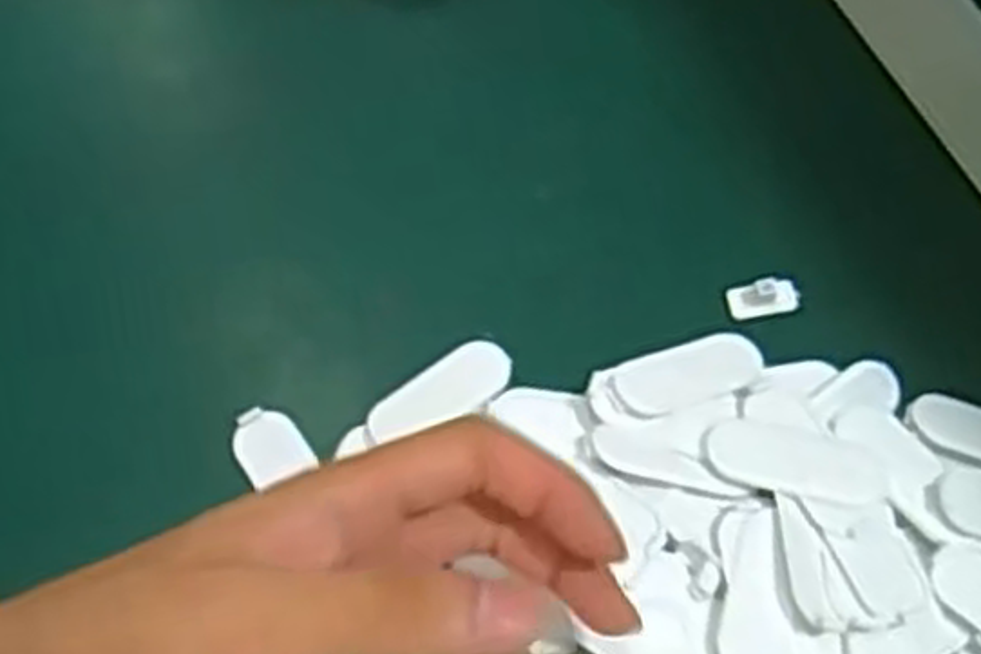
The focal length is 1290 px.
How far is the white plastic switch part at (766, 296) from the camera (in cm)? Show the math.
Edge pixels: (726, 305), (800, 292)
Actual size ≈ 2.3 cm
Size in pixels = √((800 − 726)² + (305 − 292)²) = 75 px
Depth = focal length × actual size ÷ size in pixels = 1290 × 2.3 ÷ 75 = 39.6 cm
